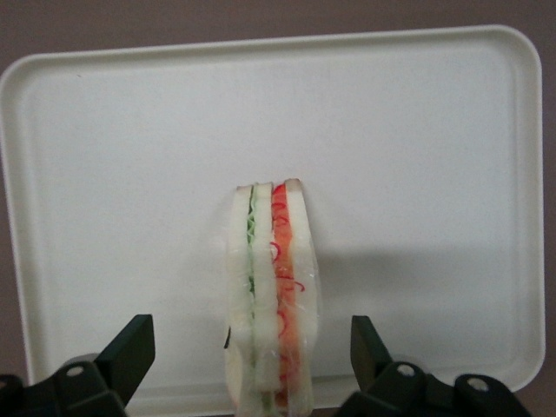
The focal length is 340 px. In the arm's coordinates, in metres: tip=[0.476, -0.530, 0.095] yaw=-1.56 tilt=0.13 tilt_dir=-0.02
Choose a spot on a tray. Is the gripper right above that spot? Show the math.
Tray: at (406, 130)
Where the gripper would land: (257, 309)
Gap right in the image ≈ 0.107 m
Gap up in the image ≈ 0.109 m
Image right, in the arm's axes = (cos(yaw), sin(yaw)) = (cos(-1.56), sin(-1.56)) = (0.011, -1.000)
Image up, in the arm's axes = (-sin(yaw), cos(yaw)) = (1.000, 0.011)
Move = gap right × image right + gap up × image up = 0.107 × (0.011, -1.000) + 0.109 × (1.000, 0.011) = (0.110, -0.106) m
Target = tip + move = (0.476, -0.530) + (0.110, -0.106) = (0.586, -0.636) m
Length of the move = √(0.110² + (-0.106)²) = 0.153 m
Lined up (within 0.02 m)? 0.153 ≥ 0.02, so no
